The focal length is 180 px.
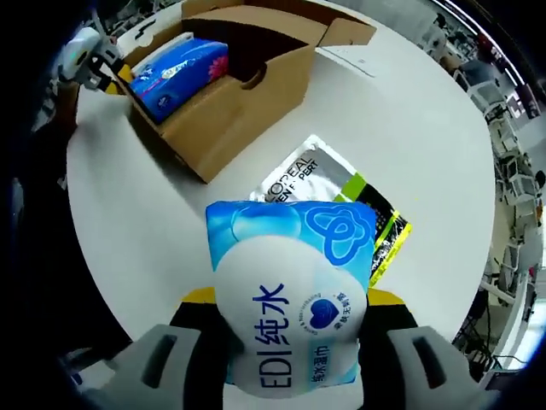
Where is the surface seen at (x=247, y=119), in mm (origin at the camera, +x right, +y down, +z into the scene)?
(-35, -80, 143)

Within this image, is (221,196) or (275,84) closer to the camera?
(275,84)

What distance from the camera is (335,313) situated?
0.226 ft

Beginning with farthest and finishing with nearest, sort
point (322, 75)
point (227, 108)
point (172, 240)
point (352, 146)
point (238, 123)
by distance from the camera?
1. point (322, 75)
2. point (352, 146)
3. point (172, 240)
4. point (238, 123)
5. point (227, 108)

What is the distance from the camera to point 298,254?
0.07 meters

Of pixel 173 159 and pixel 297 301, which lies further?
pixel 173 159

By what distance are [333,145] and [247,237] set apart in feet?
0.54

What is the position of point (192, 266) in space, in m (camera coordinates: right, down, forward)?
(-0.097, 0.059, 0.160)

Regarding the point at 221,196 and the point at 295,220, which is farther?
the point at 221,196

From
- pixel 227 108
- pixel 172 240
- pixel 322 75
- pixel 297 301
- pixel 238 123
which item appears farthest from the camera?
pixel 322 75

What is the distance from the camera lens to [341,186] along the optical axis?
0.18 metres

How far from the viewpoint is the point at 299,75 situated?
14.2 centimetres

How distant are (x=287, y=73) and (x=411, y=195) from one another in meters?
0.20

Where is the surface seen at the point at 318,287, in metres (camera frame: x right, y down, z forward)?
(0.013, 0.033, 0.070)

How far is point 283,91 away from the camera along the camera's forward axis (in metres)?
0.15

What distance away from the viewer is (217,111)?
0.348ft

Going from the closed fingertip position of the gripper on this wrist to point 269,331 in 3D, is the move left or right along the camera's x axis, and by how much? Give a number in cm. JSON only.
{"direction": "left", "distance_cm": 1.9}

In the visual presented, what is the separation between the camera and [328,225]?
0.08 meters

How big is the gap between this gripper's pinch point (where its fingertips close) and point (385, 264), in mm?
105

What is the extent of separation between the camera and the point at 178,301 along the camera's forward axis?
151 mm

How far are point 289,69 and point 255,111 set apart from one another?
50 millimetres

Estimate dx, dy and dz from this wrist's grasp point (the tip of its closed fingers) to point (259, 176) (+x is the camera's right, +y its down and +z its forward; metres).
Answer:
(-0.039, -0.089, 0.054)

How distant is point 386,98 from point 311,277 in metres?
0.31

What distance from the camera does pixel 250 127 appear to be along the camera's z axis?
0.16 m

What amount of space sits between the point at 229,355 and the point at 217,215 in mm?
76

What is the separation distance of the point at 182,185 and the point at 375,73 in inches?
14.91

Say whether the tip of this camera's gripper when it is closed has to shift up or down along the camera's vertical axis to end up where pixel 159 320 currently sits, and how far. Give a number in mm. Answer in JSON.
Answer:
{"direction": "down", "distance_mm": 78}
